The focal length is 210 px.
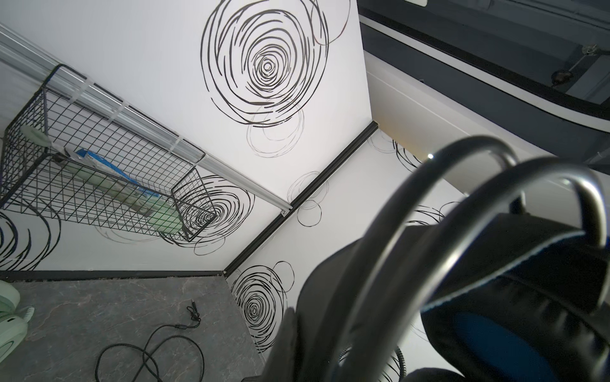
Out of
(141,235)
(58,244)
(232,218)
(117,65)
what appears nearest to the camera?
(117,65)

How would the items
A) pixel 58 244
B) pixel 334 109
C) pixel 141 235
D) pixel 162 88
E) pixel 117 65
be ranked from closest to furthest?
pixel 117 65, pixel 162 88, pixel 58 244, pixel 141 235, pixel 334 109

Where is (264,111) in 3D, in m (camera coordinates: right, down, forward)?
(-0.104, -0.210, 0.580)

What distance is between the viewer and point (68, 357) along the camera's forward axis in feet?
1.38

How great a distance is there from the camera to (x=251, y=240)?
0.99 meters

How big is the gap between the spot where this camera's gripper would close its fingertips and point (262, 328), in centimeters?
94.7

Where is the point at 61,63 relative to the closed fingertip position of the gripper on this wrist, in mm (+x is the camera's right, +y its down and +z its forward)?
(-332, -220, 199)

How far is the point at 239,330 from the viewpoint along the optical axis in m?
0.82

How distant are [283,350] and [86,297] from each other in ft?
2.30

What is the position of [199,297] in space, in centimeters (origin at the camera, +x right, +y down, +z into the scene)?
(-37.5, 35.0, 77.8)

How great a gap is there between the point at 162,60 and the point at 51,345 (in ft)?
1.82

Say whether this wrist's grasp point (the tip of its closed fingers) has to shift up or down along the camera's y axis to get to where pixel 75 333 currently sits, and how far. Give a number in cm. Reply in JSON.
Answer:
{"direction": "down", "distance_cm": 22.6}

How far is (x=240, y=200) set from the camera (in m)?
0.77

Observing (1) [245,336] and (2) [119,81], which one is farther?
(1) [245,336]

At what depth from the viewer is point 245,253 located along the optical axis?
100.2 cm

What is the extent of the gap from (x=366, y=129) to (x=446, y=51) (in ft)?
4.60

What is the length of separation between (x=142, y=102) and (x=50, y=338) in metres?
0.47

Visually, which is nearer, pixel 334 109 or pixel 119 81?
pixel 119 81

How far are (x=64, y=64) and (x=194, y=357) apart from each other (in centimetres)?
68.9

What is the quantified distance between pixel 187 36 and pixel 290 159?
0.45 meters

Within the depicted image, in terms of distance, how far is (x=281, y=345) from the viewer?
0.07 meters

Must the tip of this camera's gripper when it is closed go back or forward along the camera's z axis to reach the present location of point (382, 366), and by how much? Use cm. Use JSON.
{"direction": "back", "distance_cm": 3.9}

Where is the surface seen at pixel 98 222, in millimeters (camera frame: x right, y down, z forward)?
(-497, 65, 518)

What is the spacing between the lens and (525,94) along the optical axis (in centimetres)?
144.0

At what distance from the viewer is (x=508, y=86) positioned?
1488 millimetres

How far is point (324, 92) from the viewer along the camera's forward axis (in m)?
0.66

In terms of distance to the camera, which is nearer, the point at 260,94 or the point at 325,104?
the point at 260,94
